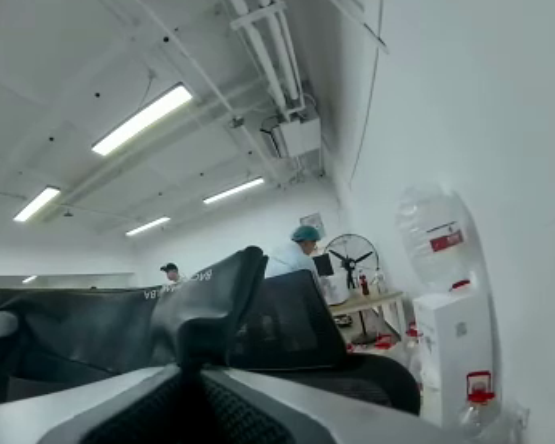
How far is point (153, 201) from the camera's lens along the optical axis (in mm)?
5158

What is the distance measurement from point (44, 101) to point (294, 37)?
124.20 inches

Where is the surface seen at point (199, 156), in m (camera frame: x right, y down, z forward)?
(-1.367, -1.244, 4.287)

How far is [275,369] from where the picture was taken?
394mm

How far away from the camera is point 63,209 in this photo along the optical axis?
3.78 m

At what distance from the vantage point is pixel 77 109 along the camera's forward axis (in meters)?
2.31

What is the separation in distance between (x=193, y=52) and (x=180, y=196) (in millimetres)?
3446

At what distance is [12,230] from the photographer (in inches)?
118.96

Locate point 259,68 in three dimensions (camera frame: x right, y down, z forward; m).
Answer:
(-0.111, -1.727, 2.592)

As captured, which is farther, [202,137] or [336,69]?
[202,137]

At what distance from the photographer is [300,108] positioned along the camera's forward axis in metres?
2.75

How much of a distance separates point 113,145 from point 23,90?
55.17 inches

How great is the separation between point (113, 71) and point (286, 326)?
3145mm

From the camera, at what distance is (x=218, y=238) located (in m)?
5.78

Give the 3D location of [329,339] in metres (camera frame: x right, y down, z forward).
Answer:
(0.085, 0.169, 0.350)

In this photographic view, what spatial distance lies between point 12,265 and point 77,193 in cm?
219.8

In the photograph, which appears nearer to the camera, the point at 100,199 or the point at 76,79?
the point at 76,79

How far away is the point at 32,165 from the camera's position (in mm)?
2619

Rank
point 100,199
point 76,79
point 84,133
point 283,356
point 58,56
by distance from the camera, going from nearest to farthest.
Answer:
point 283,356
point 58,56
point 76,79
point 84,133
point 100,199

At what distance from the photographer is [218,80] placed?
2986 millimetres

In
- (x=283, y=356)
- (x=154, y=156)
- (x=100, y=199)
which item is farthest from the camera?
(x=100, y=199)

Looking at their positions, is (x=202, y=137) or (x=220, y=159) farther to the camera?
(x=220, y=159)

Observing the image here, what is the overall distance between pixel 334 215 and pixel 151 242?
466.7 centimetres
